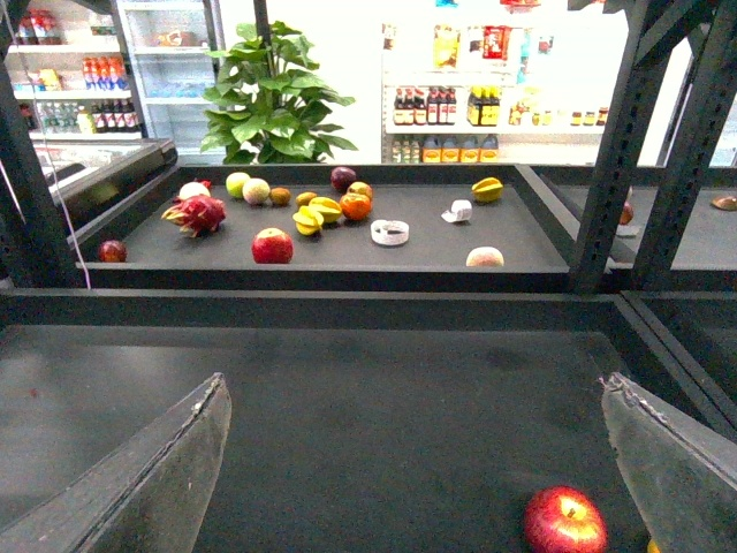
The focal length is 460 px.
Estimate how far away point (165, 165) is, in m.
1.499
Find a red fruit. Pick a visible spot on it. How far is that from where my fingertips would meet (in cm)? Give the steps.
Where the fingertips would meet: pixel (405, 384), depth ≈ 10.0 cm
Red fruit: pixel (198, 213), depth ≈ 115.0 cm
Ahead = object depth - fingertip depth = 115.0 - 10.0 = 105.0 cm
Right of the fingertips ≈ -43.7 cm
Down from the fingertips ≈ -19.3 cm
Straight-line distance = √(ahead² + right² + down²) = √(105.0² + (-43.7)² + (-19.3)²) = 115.4 cm
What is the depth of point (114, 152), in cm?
144.3
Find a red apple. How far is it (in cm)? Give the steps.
Position in the image: (564, 523)
Opposite edges: (524, 519), (602, 519)
Apparent span = 602 - 524 = 78 px
Real span ≈ 7.8 cm
Depth = focal length × real span / apparent span = 460 × 7.8 / 78 = 46.0 cm
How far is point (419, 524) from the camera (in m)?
0.531
